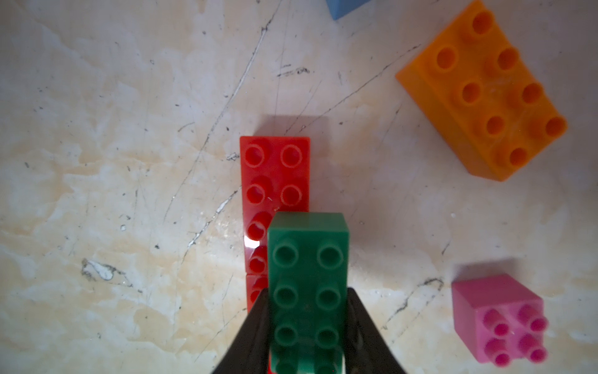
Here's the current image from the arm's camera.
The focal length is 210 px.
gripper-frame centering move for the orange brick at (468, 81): 6.8 centimetres to the right, then 8.5 centimetres up.
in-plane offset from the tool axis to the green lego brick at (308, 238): 0.2 centimetres to the right, then 3.3 centimetres up.
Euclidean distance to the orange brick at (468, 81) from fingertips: 11.4 centimetres.
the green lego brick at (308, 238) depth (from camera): 8.4 centimetres.
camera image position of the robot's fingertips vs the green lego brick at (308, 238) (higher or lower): Lower.
